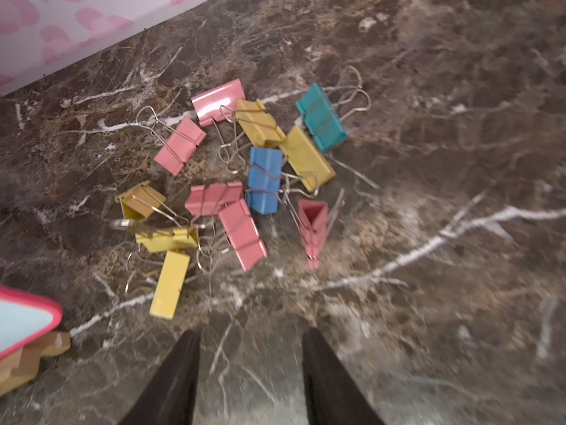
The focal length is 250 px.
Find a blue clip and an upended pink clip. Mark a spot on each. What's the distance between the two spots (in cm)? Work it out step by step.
Blue clip: pixel (265, 158), depth ≈ 20.9 cm
Upended pink clip: pixel (188, 135), depth ≈ 24.9 cm
Difference in the image plane ≈ 7.8 cm
Depth difference = 24.9 − 20.9 = 4.0 cm
Total distance = √(difference in the image plane² + depth difference²) = √(7.8² + 4.0²) = 8.8 cm
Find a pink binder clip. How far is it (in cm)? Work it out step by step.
Pixel: (236, 217)
Opposite edges: (230, 204), (256, 262)
Apparent size = √((256 − 230)² + (262 − 204)²) = 64 px
True size ≈ 5.1 cm
Distance = focal length × true size / apparent size = 250 × 5.1 / 64 = 19.9 cm
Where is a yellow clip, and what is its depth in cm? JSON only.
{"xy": [176, 264], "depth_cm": 21.8}
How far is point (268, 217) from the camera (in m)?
0.230
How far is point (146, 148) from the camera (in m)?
0.271
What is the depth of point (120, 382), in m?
0.234
